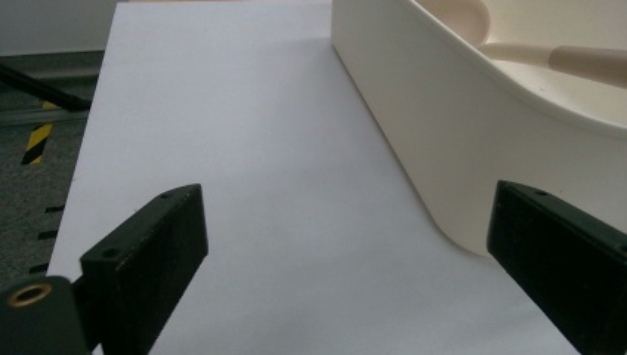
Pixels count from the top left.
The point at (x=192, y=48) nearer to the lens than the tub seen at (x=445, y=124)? no
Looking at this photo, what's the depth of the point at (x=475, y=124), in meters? ~0.13 meters
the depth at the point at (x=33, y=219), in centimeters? ~85 centimeters
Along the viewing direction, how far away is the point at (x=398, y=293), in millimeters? ~155 millimeters
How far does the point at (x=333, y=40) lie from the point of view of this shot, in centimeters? ~30 centimeters
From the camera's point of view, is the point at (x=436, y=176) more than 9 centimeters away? yes
